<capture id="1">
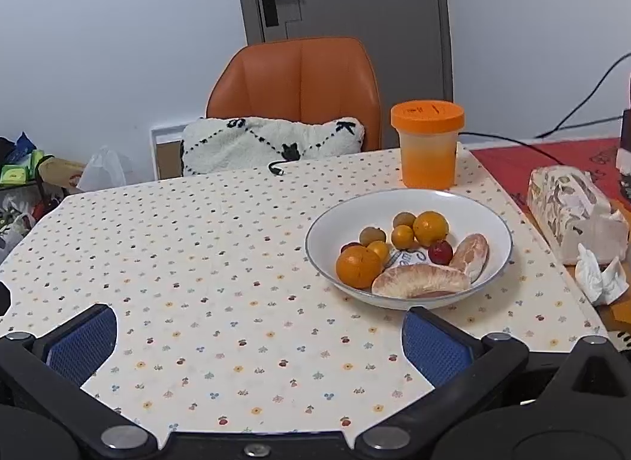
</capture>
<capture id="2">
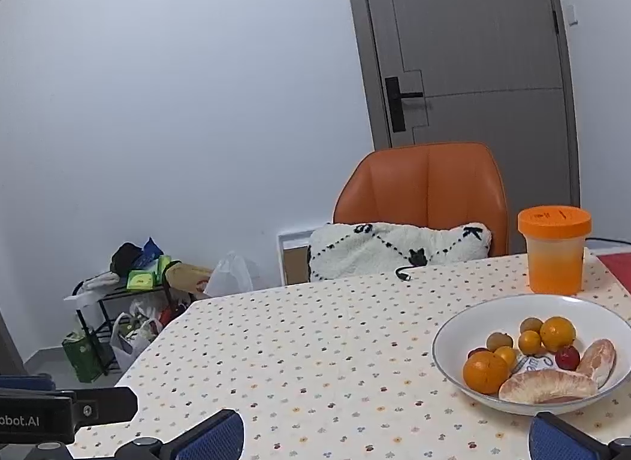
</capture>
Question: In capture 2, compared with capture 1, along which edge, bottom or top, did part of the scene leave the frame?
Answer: bottom

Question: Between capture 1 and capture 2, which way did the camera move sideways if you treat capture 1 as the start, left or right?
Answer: left

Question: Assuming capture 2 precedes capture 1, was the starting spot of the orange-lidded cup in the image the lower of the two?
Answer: yes

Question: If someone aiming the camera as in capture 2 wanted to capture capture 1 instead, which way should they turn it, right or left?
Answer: right

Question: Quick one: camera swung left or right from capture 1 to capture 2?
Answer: left

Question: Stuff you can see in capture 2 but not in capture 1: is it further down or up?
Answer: up

